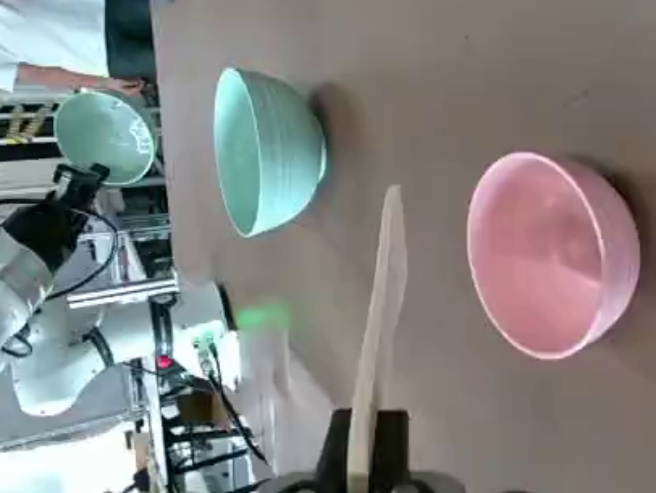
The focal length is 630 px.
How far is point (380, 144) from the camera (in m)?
0.630
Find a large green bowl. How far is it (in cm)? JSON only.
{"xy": [269, 139], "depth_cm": 65.7}
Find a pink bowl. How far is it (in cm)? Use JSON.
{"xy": [553, 233], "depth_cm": 40.5}
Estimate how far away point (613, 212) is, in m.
0.329
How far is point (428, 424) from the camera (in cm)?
61.0
